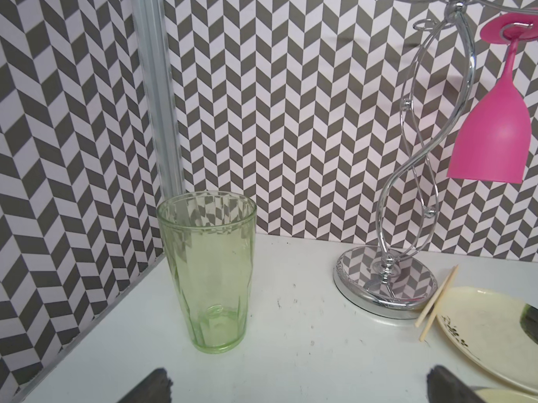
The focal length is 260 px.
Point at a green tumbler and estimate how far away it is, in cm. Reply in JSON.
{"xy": [205, 232], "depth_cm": 21.2}
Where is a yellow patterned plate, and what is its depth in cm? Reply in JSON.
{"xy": [509, 338], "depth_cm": 31.6}
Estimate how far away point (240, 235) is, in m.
0.229
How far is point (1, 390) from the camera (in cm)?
24.4
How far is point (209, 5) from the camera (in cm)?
39.3
